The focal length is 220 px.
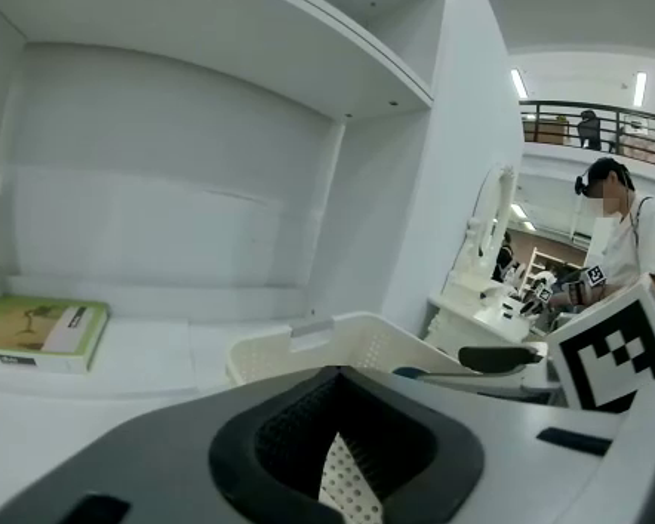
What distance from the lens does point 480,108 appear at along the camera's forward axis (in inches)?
31.48

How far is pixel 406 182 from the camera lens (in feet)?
1.152

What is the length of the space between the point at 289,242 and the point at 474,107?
1.021m

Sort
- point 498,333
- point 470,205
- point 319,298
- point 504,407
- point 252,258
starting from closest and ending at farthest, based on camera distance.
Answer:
point 504,407 → point 252,258 → point 319,298 → point 498,333 → point 470,205

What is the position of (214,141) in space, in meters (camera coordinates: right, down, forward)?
(-0.218, -0.230, 0.372)

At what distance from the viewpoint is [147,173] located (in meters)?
0.327

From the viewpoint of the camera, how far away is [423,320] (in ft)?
3.581

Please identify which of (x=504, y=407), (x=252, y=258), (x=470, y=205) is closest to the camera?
(x=504, y=407)

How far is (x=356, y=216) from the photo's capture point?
0.451 metres

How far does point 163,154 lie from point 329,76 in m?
0.319

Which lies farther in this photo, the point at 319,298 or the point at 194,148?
the point at 319,298

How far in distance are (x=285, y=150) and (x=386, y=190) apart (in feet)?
0.782

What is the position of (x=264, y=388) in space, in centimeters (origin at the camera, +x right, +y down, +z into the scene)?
(-2.6, 5.2, 8.3)

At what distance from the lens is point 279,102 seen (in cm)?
40.7

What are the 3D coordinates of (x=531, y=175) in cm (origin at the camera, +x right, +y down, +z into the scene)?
(343.0, -146.0, 281.3)

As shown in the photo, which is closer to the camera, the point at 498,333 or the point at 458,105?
the point at 458,105

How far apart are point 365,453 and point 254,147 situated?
49.4 cm

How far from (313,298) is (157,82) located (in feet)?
1.871

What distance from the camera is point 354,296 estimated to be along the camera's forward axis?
44.7cm

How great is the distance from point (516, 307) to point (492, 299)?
17.4 centimetres

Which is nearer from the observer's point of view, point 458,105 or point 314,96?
point 314,96

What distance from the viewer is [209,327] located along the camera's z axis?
1.415 feet

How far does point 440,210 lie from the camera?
2.777ft
